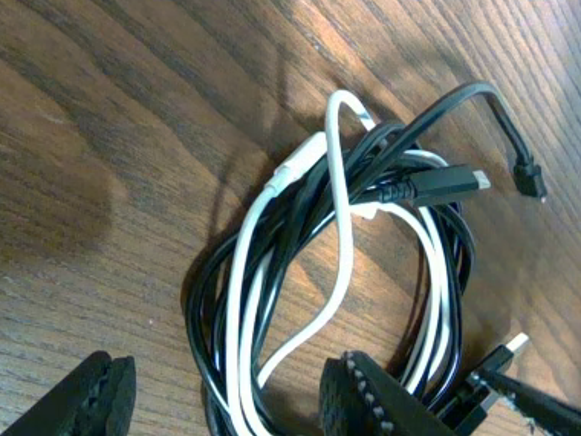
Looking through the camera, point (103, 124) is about 4.3 inches away.
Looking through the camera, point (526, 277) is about 10.3 inches away.
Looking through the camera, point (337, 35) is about 5.8 inches away.
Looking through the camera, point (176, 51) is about 4.6 inches away.
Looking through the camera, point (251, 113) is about 5.3 inches away.
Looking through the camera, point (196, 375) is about 5.7 inches away.
